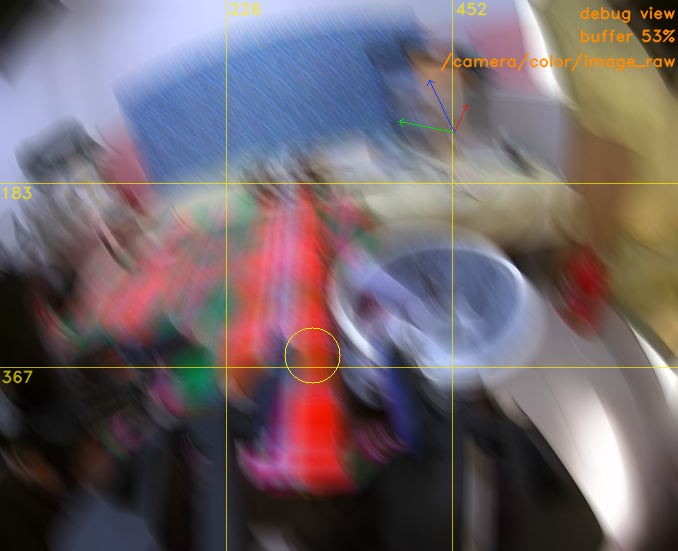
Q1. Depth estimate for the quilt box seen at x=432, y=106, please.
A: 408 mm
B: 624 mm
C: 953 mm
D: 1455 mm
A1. C

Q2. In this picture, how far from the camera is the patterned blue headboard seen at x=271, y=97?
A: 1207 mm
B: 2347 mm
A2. A

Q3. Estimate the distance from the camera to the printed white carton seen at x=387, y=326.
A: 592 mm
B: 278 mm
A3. B

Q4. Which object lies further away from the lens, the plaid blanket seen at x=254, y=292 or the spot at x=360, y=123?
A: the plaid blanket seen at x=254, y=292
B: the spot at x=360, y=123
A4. B

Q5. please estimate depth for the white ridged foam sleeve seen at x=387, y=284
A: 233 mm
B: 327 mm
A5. B

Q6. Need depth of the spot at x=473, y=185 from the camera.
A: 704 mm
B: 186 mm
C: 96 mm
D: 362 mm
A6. A

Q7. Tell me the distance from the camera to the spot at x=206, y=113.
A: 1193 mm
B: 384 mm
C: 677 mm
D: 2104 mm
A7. A

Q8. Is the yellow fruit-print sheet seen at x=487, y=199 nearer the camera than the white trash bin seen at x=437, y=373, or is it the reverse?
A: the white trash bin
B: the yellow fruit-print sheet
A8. A

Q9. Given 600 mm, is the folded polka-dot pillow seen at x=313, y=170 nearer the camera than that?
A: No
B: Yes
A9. A

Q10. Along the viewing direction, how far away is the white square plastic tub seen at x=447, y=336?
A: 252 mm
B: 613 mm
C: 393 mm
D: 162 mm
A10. A

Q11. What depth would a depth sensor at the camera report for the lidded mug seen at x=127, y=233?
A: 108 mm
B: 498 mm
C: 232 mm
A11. B

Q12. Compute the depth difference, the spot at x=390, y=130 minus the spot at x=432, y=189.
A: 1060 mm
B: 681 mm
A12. B

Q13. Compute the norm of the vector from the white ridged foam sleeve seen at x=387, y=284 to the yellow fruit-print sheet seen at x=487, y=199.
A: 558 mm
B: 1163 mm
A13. A

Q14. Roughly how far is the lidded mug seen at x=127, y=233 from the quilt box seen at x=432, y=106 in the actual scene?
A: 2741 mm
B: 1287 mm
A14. B

